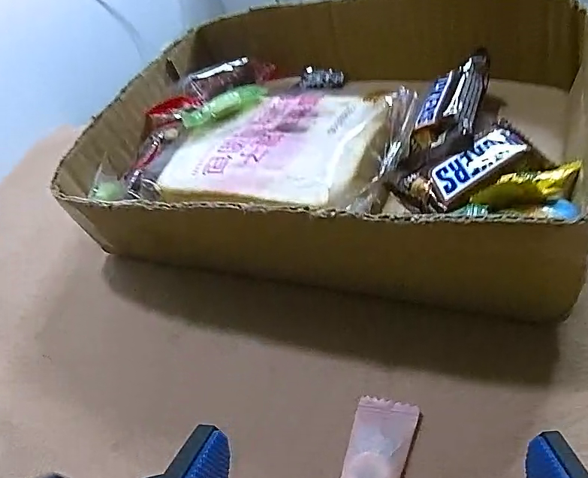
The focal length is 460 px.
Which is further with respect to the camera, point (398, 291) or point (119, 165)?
point (119, 165)

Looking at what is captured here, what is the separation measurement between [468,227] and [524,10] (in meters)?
0.167

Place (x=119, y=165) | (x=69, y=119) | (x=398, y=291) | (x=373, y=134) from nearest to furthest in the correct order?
1. (x=398, y=291)
2. (x=373, y=134)
3. (x=119, y=165)
4. (x=69, y=119)

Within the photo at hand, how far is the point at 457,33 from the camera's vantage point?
0.236m

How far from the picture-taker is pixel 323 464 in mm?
149

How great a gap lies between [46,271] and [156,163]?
130 mm

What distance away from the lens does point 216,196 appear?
0.662 ft

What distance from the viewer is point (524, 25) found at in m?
0.210

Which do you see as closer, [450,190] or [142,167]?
[450,190]

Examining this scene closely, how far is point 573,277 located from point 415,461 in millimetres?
80

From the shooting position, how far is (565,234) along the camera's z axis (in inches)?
4.23

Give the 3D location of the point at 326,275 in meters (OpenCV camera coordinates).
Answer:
(0.012, 0.014, 0.177)

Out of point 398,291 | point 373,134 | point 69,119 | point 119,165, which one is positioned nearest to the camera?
point 398,291

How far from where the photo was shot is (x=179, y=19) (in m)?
0.668

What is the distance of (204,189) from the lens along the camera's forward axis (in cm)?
20.4

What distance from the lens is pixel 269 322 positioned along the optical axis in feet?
0.649

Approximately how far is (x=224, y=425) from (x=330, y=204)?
97mm

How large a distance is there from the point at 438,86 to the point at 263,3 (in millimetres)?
601

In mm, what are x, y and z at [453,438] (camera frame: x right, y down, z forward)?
(53, 67, 139)

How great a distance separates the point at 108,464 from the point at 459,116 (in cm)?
22.0

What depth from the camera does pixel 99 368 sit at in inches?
8.58

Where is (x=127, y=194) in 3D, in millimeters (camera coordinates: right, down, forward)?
(-92, -27, 243)

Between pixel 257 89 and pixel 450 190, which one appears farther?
pixel 257 89
